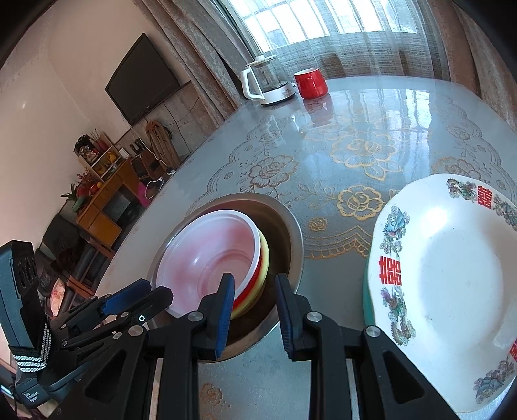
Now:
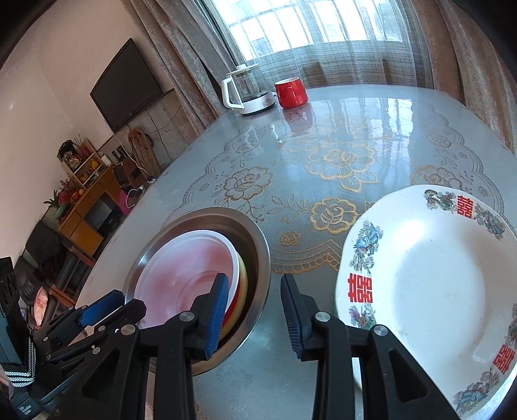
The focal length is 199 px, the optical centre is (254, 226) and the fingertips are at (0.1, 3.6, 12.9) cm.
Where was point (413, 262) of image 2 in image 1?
[437, 249]
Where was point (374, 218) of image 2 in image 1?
[401, 204]
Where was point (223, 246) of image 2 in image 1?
[246, 226]
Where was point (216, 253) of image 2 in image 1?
[240, 232]
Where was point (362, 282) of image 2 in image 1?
[392, 264]
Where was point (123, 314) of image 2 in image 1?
[148, 300]
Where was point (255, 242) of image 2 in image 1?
[287, 225]
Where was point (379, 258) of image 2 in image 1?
[407, 242]
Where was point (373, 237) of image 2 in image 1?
[400, 222]
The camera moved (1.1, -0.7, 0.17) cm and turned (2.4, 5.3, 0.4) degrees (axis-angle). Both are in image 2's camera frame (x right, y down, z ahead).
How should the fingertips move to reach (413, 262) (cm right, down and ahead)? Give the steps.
In image 1: (437, 249)
Lens distortion: too large to triangulate
Estimated depth ≈ 12.5 cm
Right of the camera ≈ 13.3 cm
Down from the camera ≈ 3.0 cm
Offset = (right, down, depth) - fingertips = (13.3, 3.0, 12.5) - (0.1, 3.6, 12.9) = (13.2, -0.6, -0.4) cm
If I closed now, would that point be between the fingertips? no
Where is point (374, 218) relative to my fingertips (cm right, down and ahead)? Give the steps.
In image 1: (401, 204)
Lens distortion: too large to triangulate
Estimated depth ≈ 14.0 cm
Right of the camera ≈ 9.8 cm
Down from the camera ≈ -0.7 cm
Offset = (right, down, depth) - fingertips = (9.8, -0.7, 14.0) - (0.1, 3.6, 12.9) = (9.7, -4.3, 1.1) cm
If I closed now, would that point be between the fingertips? no
